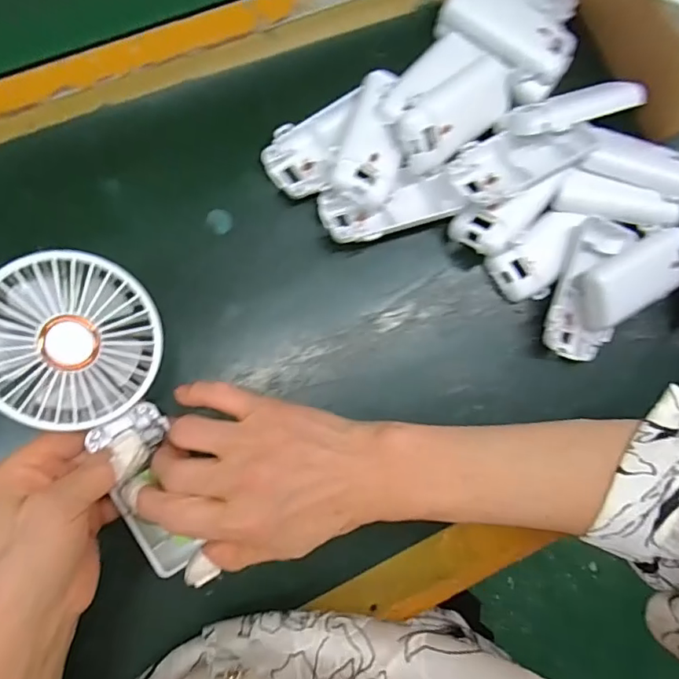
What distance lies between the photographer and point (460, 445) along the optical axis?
26.4 centimetres

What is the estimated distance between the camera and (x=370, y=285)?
0.366m

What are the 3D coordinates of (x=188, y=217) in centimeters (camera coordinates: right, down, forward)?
(-10.0, -8.0, 34.4)

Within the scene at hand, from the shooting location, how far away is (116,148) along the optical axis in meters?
0.338

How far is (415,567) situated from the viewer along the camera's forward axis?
34.4 cm

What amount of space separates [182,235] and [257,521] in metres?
0.194

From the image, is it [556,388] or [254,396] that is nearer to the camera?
[254,396]

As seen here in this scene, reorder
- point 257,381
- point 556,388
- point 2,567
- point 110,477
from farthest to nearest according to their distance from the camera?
point 556,388 → point 257,381 → point 110,477 → point 2,567

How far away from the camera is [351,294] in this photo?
36.3 cm

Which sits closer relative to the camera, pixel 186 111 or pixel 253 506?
pixel 253 506

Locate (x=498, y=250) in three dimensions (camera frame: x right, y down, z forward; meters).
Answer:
(0.106, -0.059, 0.359)

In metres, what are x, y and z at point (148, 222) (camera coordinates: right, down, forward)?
(-0.124, -0.075, 0.337)

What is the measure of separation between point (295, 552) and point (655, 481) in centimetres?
17.3

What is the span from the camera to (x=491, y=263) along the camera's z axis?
37.7cm

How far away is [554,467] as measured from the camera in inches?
10.02

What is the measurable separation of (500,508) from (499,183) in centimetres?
21.6

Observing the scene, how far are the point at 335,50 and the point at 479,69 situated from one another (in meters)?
0.101

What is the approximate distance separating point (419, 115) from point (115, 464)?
0.276 metres

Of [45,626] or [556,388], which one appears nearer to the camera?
[45,626]

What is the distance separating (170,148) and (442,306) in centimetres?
21.1

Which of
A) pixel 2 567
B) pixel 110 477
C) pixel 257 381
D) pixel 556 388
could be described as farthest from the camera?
pixel 556 388

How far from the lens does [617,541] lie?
9.78 inches

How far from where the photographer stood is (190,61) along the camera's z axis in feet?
1.180
